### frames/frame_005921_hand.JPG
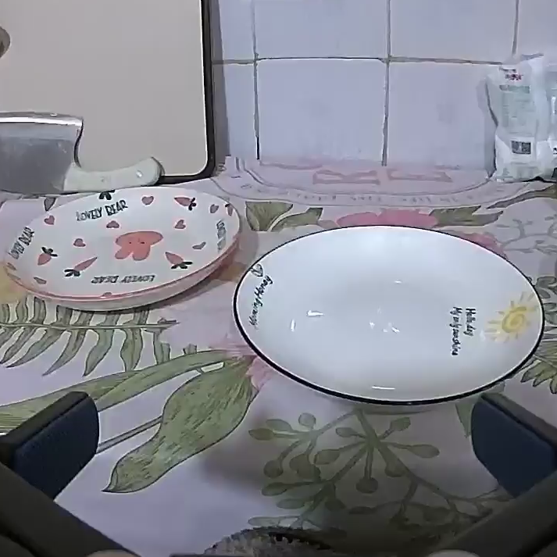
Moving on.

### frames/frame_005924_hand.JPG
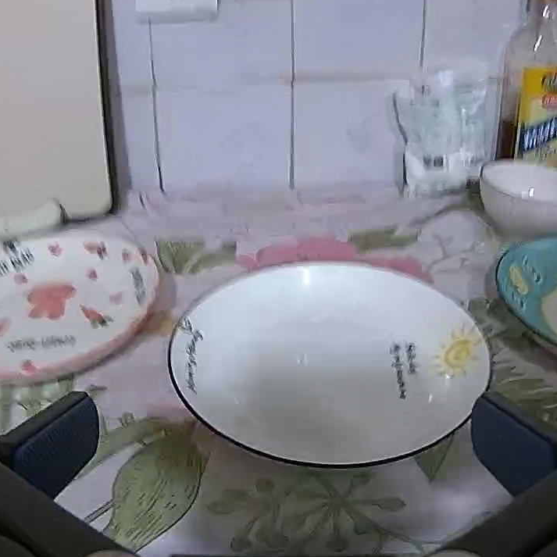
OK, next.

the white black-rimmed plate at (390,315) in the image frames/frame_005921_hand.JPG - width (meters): 0.20
